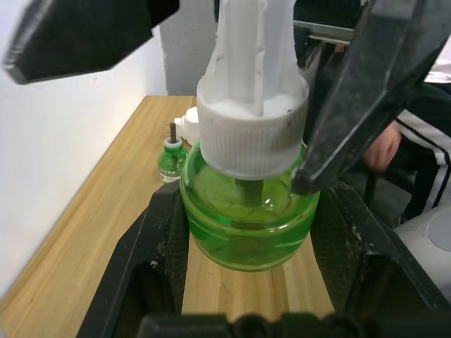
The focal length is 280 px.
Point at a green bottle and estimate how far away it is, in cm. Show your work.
Position in the image: (249, 225)
Edge pixels: (183, 202), (313, 214)
Size in pixels = √((313 − 183)² + (214 − 202)²) = 131 px
Physical size ≈ 3.5 cm
Distance = focal length × physical size / size in pixels = 280 × 3.5 / 131 = 7.5 cm
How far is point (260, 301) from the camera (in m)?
0.258
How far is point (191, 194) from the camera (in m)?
0.074
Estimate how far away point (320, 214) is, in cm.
7.9
